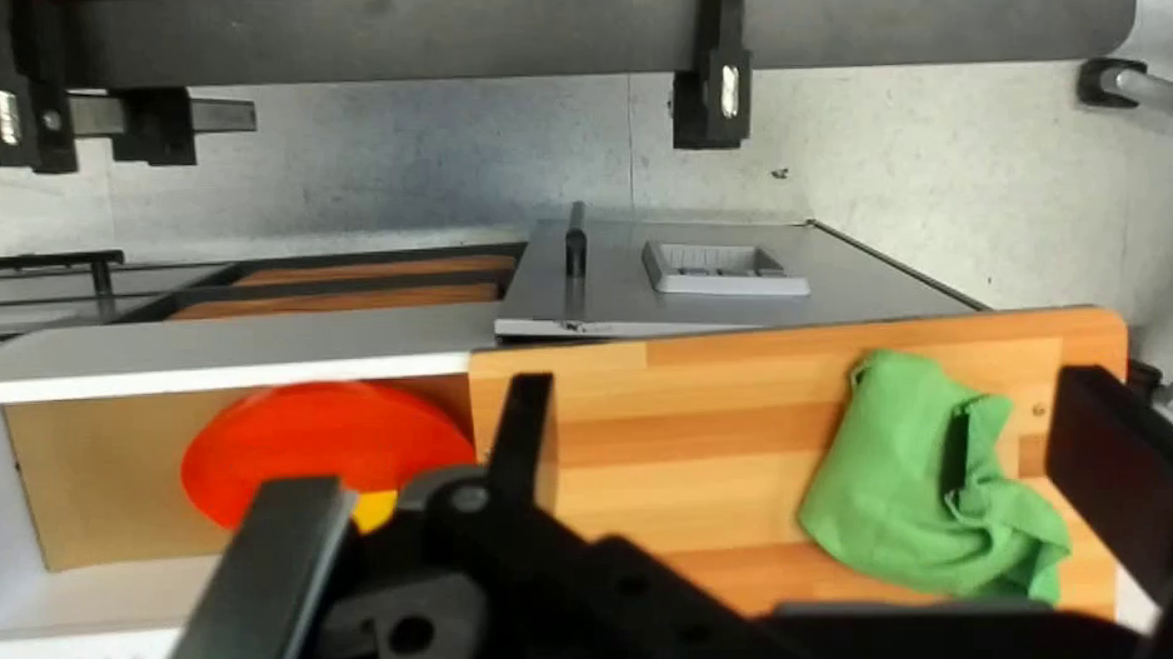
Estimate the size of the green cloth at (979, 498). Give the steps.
Actual span ≈ 14.9 cm
Edge pixels: (834, 441), (1067, 534)
Apparent span = sqrt((1067 - 834)^2 + (534 - 441)^2) = 251 px
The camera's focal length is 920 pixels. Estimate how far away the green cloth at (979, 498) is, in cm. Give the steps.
Distance from the camera = focal length * actual span / apparent span = 920 * 14.9 / 251 = 54.6 cm
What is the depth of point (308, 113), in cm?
108.1
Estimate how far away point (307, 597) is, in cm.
9.6
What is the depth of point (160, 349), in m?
0.65
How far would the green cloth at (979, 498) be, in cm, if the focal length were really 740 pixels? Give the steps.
Distance from the camera = focal length * actual span / apparent span = 740 * 14.9 / 251 = 43.9 cm
